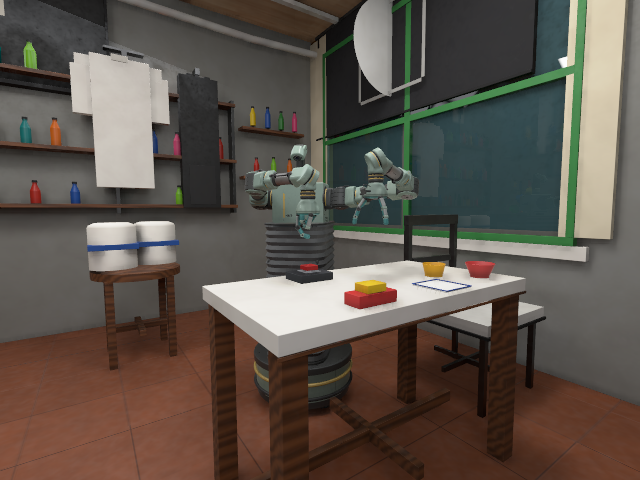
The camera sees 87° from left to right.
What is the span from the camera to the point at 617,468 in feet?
4.330

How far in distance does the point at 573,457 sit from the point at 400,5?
10.526ft

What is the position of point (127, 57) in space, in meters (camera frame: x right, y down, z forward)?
(-1.603, -1.520, 2.821)

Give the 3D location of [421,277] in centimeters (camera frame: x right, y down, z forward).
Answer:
(40.5, 15.0, 135.2)

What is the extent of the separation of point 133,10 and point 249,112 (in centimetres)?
127.9

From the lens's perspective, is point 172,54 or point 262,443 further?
point 172,54

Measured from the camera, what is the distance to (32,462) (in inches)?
54.00

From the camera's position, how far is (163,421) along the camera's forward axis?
1.636 m

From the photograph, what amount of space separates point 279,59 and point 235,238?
2058 mm

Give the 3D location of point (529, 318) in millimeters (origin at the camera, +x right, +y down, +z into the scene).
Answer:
(1109, 415, 1793)

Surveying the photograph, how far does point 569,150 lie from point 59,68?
143.63 inches

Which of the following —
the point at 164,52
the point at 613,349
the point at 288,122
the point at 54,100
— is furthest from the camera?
the point at 288,122

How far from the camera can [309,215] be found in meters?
1.278

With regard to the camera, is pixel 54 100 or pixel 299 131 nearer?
pixel 54 100

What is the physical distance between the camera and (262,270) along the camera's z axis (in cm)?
384.0

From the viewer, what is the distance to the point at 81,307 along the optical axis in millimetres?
2914

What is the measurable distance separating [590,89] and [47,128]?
373.3 centimetres

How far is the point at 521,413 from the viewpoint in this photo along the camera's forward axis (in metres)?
1.681

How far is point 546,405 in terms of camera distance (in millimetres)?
1749

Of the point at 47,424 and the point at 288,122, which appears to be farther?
the point at 288,122

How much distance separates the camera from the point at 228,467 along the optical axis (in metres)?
1.234

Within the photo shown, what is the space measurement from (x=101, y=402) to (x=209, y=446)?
76.9 cm

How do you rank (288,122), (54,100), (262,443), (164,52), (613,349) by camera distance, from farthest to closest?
(288,122)
(164,52)
(54,100)
(613,349)
(262,443)
